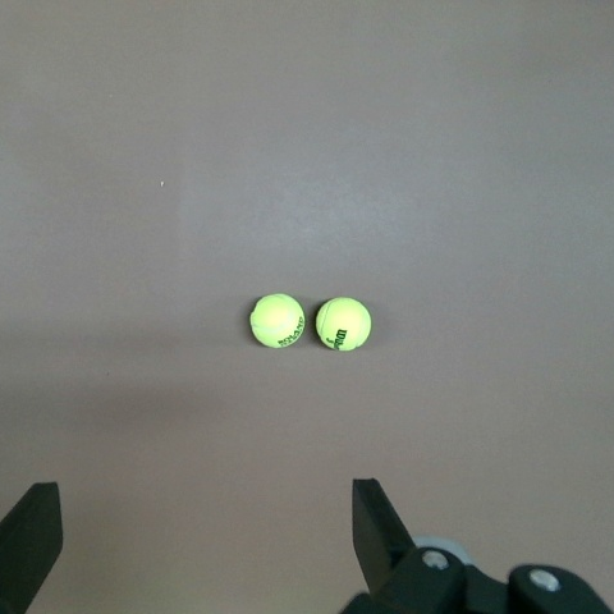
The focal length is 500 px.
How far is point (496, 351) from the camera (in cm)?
66.0
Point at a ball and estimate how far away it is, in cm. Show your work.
Location: (278, 316)
Edges: (250, 321), (303, 321)
Apparent size = 303 - 250 = 53 px
Physical size: about 6.5 cm
Depth = focal length * physical size / apparent size = 500 * 6.5 / 53 = 61.3 cm
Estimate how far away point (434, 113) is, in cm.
62.5
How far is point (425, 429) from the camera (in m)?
0.671
